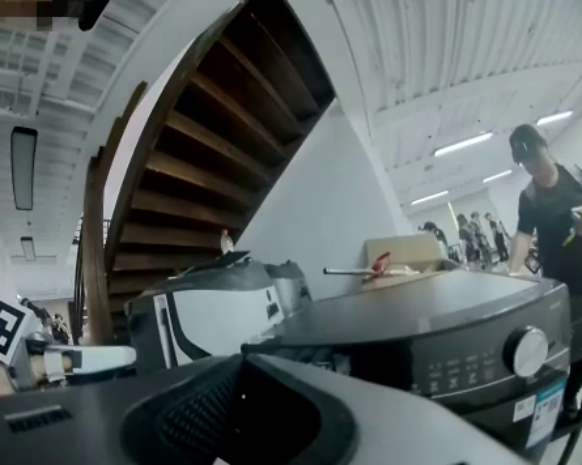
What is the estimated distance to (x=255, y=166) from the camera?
170.8cm

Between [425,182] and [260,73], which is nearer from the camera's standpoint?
[260,73]

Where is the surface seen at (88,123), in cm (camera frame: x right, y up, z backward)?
(-167.8, 103.7, -105.2)

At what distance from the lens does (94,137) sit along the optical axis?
1.040 metres

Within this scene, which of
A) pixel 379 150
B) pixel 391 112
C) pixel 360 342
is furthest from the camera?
pixel 379 150

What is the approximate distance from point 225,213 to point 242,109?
0.944 metres

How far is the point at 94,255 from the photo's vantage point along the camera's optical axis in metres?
0.991

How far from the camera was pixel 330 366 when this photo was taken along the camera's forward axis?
268 mm

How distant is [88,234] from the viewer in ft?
3.245

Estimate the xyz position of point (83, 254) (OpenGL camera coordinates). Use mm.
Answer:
(-1467, -119, -920)

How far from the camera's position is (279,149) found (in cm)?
177.0

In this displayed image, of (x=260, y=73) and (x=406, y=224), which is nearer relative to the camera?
(x=260, y=73)

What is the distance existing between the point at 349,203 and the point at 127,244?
6.116 ft

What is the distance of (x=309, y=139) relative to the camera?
1.924 meters

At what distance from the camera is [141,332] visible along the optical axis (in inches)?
23.77

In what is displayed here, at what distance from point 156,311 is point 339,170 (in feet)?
5.851

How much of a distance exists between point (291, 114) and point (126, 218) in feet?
5.051

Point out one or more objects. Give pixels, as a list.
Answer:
- knob [529,349]
